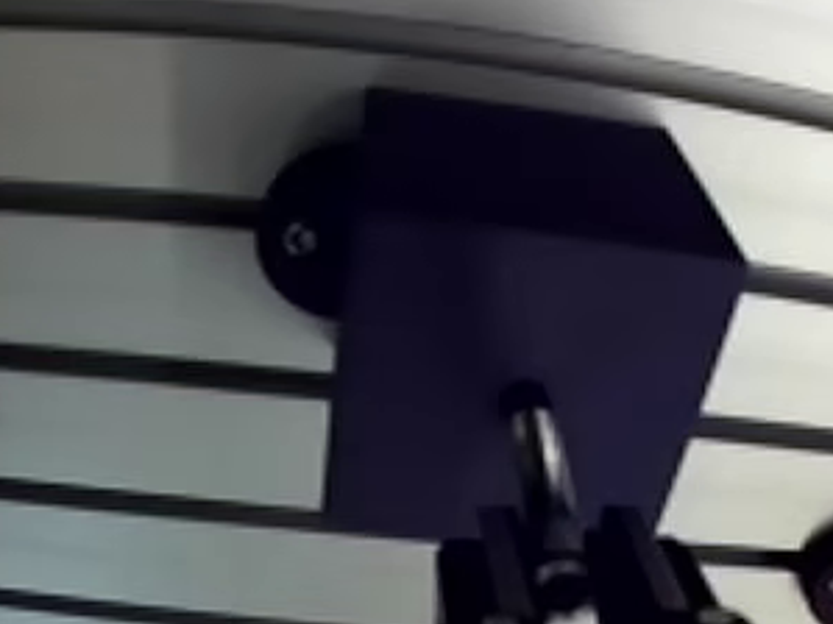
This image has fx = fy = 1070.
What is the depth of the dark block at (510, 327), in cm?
20.8
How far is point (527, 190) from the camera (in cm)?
20.3
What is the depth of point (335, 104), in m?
0.244
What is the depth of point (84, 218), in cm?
26.3
